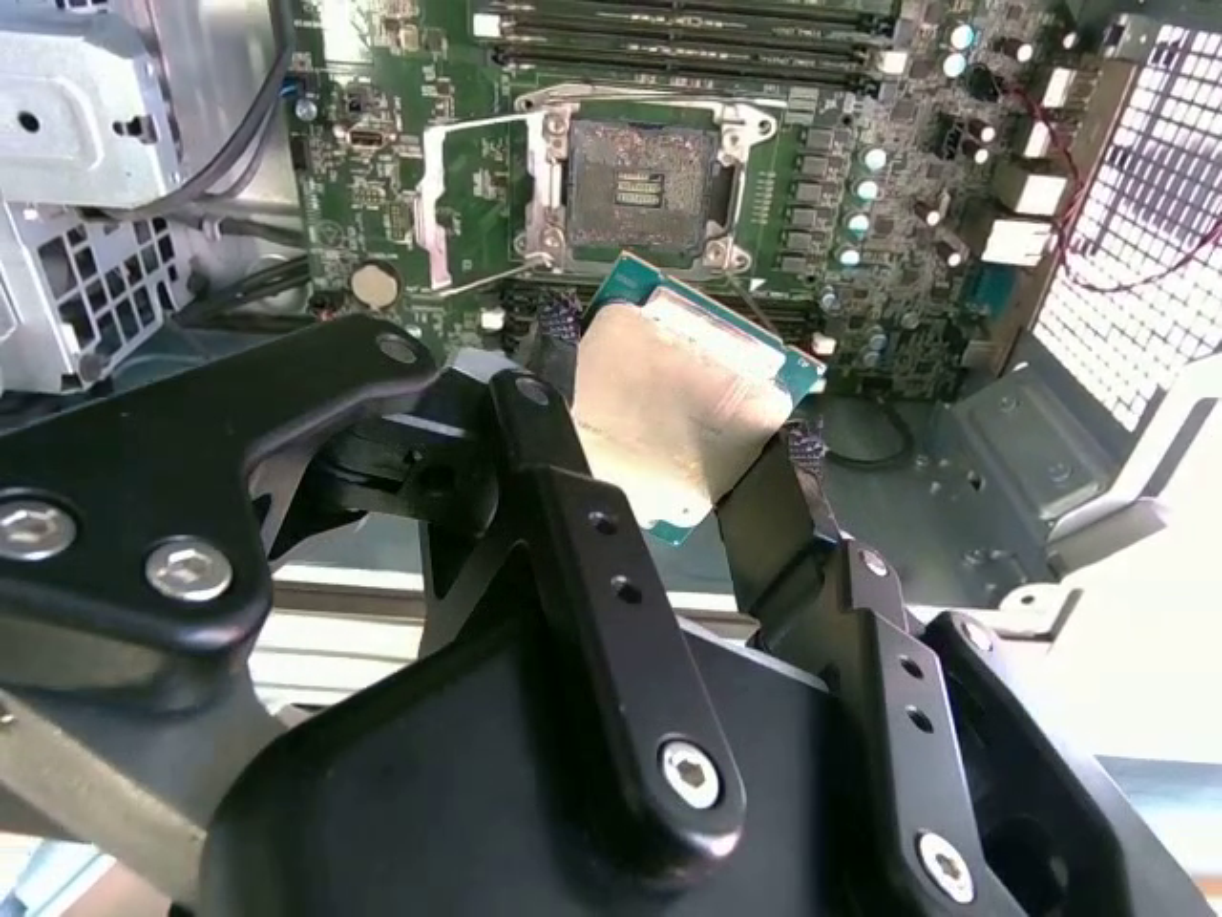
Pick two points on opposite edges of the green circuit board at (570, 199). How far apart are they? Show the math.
True size ≈ 28.1 cm
Edges: (304, 199), (978, 199)
Size in pixels = 978 − 304 = 674 px
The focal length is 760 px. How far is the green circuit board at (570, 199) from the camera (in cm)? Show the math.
Distance from the camera = focal length × true size ÷ size in pixels = 760 × 28.1 ÷ 674 = 31.7 cm
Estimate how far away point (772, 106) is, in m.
0.293
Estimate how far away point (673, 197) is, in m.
0.312
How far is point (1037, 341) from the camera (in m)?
0.302
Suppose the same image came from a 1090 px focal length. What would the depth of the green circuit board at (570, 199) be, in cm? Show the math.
Distance from the camera = focal length × true size ÷ size in pixels = 1090 × 28.1 ÷ 674 = 45.4 cm
